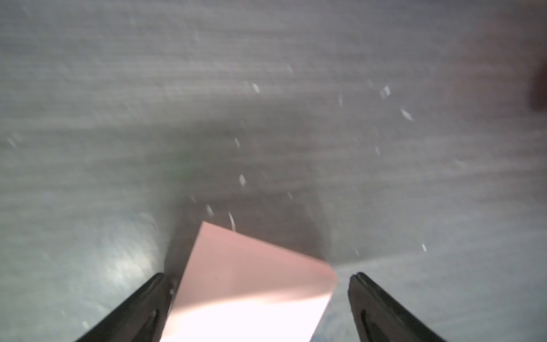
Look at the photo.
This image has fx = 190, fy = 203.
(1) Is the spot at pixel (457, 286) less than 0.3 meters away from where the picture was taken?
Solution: Yes
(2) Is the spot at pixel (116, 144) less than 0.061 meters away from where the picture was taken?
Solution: No
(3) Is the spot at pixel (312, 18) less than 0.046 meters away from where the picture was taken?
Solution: No
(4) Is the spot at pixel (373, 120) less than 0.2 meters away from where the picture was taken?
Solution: Yes
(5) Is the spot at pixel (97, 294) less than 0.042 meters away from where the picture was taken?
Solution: No
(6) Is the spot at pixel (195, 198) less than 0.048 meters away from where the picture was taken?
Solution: No
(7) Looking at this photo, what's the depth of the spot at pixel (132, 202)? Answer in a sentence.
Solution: Its depth is about 0.088 meters.
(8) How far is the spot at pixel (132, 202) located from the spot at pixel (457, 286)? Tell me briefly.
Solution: roughly 0.205 meters
